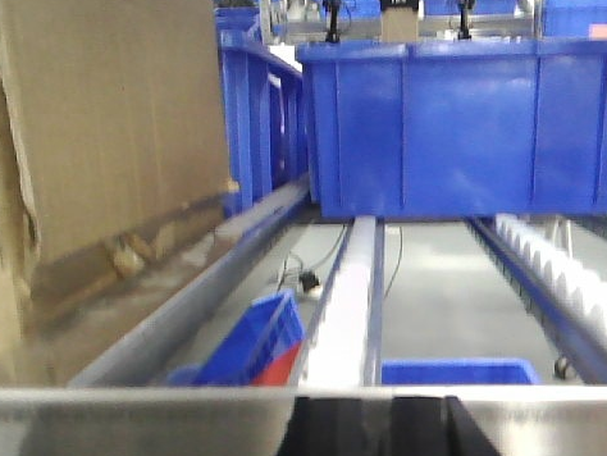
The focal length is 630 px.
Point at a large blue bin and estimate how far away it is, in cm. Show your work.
Pixel: (466, 121)
Edge pixels: (472, 41), (475, 215)
Span in the image = sqrt((475 - 472)^2 + (215 - 41)^2) = 174 px
True span: about 17.7 cm
Depth = focal length * true span / span in the image = 630 * 17.7 / 174 = 64.1 cm
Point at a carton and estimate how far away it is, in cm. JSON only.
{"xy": [101, 135], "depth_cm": 31.8}
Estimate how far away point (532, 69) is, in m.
0.644
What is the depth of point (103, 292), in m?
0.317
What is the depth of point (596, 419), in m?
0.185
